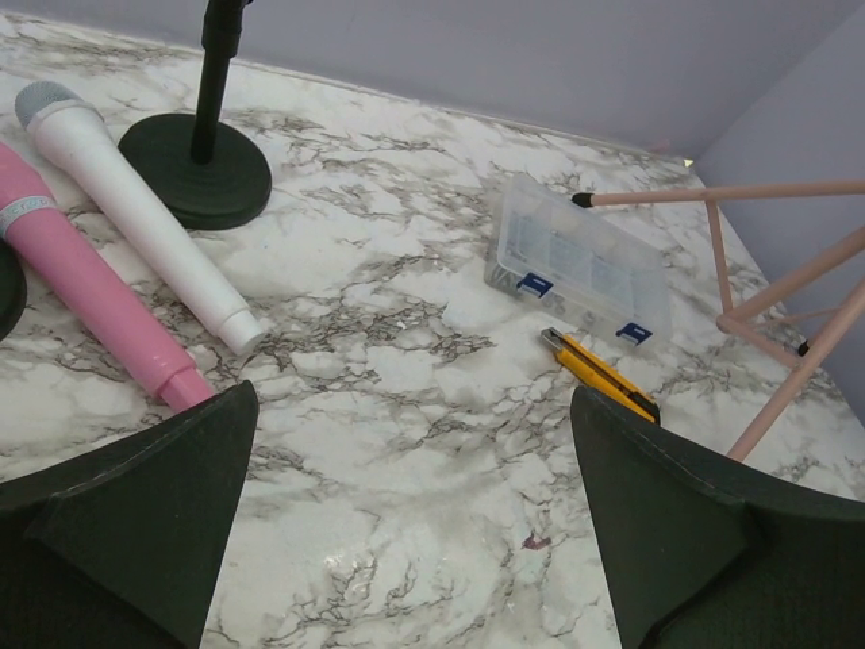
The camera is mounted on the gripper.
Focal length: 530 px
For someone behind the camera facing the same way, is the white microphone at (68, 129) on their right-hand side?
=> no
Which side of the white microphone at (68, 129) do I nudge, left or right, so it ends up closer to the middle of the image?
=> left
